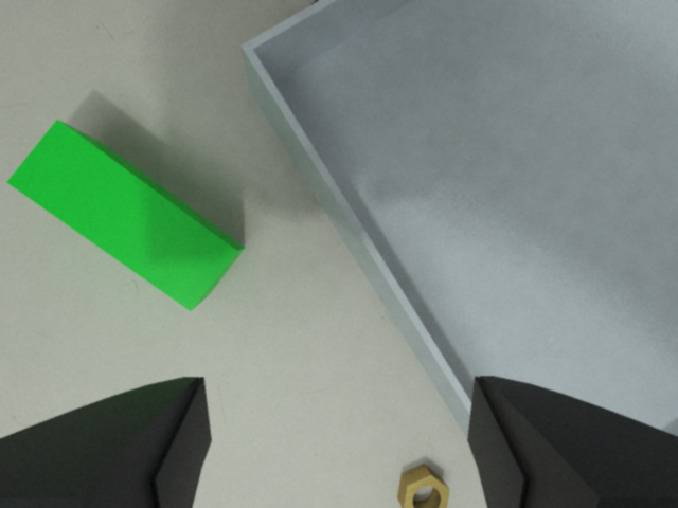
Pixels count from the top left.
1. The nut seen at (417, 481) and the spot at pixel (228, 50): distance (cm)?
About 26.3 centimetres, straight-line.
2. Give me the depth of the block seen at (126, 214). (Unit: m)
Approximately 0.193 metres.
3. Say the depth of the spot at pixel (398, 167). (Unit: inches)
About 10.2 inches.
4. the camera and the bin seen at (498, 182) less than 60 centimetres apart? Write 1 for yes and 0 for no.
1
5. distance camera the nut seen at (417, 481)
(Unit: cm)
25.7 centimetres.
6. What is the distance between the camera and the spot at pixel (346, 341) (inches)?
Approximately 10.3 inches.
